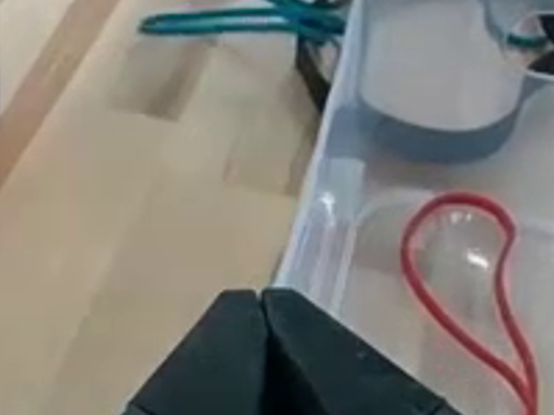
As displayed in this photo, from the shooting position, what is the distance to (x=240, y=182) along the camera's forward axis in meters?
0.286

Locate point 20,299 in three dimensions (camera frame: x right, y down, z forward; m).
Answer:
(-0.072, 0.026, 0.249)

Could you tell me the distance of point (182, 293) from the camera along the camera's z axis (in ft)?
0.836

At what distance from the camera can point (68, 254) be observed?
261mm

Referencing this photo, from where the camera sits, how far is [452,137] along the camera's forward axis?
29.7 cm

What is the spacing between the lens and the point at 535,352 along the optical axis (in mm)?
251

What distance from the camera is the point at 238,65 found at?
32.6cm

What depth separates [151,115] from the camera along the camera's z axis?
30.5cm

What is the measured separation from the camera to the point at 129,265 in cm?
26.0

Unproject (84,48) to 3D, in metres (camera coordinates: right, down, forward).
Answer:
(-0.072, -0.059, 0.328)

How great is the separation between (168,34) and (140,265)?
0.111 meters

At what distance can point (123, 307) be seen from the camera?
0.250m

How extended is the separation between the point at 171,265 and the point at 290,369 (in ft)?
0.589

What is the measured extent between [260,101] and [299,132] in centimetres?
2.0

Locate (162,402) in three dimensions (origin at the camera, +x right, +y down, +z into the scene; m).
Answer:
(-0.010, 0.016, 0.074)

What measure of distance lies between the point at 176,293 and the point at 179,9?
0.453 ft
